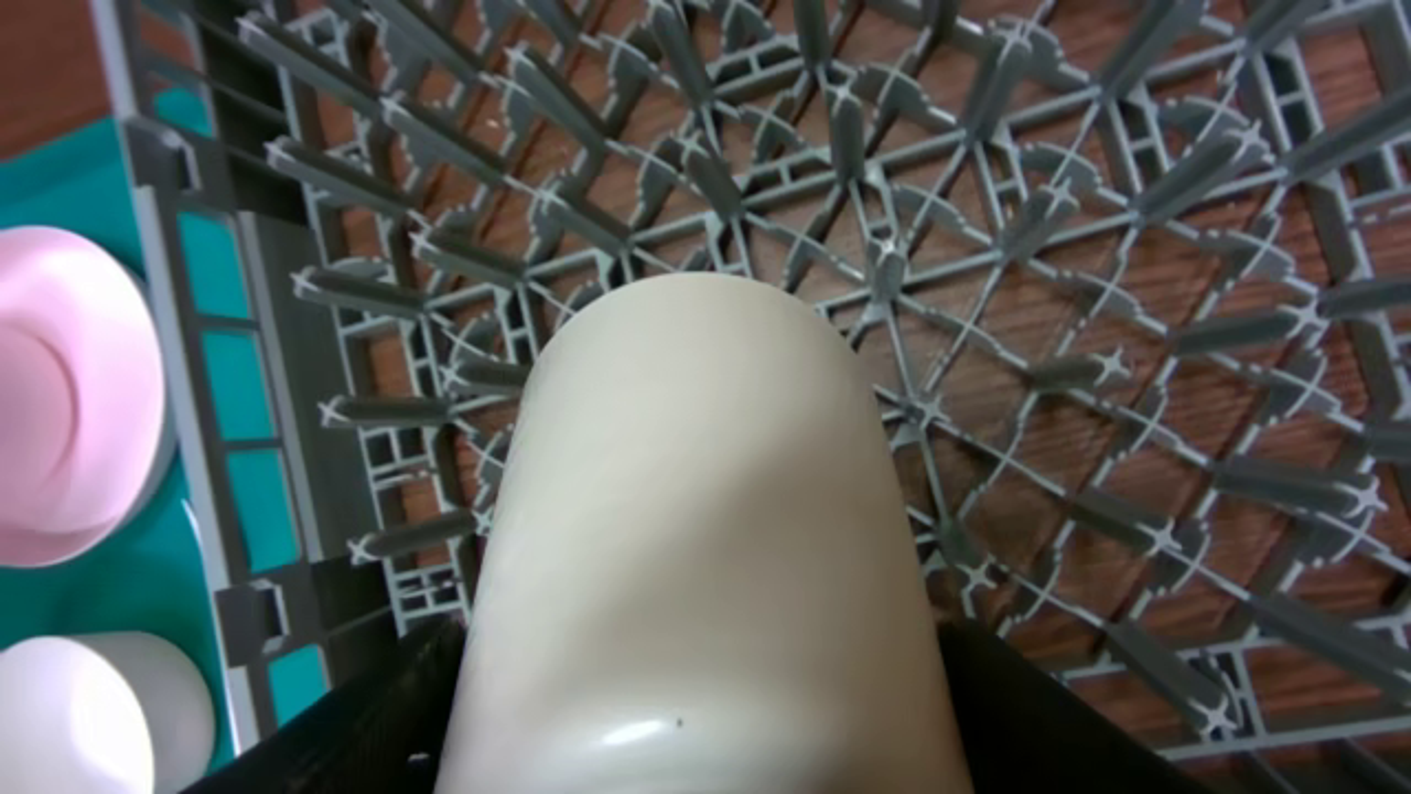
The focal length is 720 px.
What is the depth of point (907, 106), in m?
0.293
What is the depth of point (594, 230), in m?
0.281
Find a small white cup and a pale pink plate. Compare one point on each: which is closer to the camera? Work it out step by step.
Small white cup: at (104, 695), depth: about 35.1 cm
Pale pink plate: at (84, 440), depth: about 39.3 cm
Comparison: 35.1 < 39.3
Closer to the camera: small white cup
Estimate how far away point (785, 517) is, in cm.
7.8
